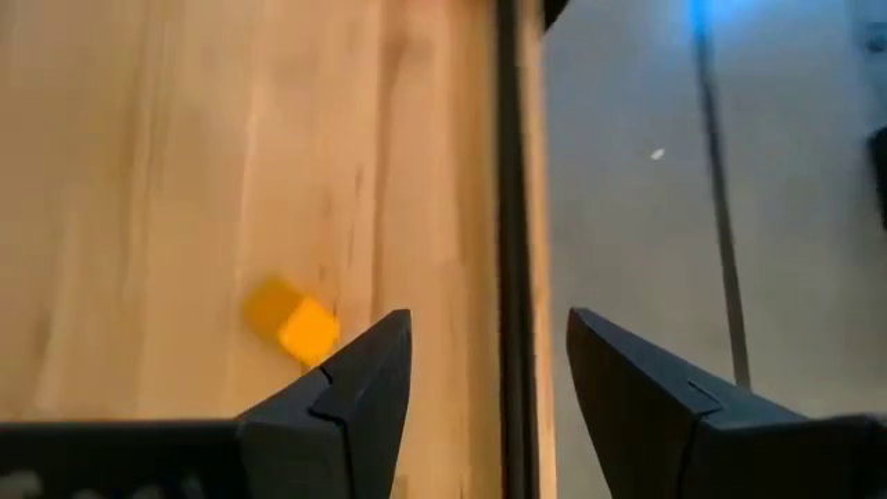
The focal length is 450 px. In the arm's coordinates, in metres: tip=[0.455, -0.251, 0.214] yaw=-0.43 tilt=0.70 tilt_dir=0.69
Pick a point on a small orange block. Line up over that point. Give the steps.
Small orange block: pixel (287, 316)
Going straight down, the gripper lands at: (359, 354)
Offset right in the image ≈ -0.048 m
Offset up in the image ≈ 0.021 m
Image right, in the arm's axes = (cos(yaw), sin(yaw)) = (cos(-0.43), sin(-0.43)) = (0.909, -0.417)
Image up, in the arm's axes = (-sin(yaw), cos(yaw)) = (0.417, 0.909)
Move = offset right · image right + offset up · image up = -0.048 · (0.909, -0.417) + 0.021 · (0.417, 0.909) = (-0.035, 0.039) m
Target = tip + move = (0.455, -0.251) + (-0.035, 0.039) = (0.420, -0.212) m
Length of the move = √((-0.035)² + 0.039²) = 0.052 m
Already lined up (within 0.02 m)? 0.052 ≥ 0.02, so no
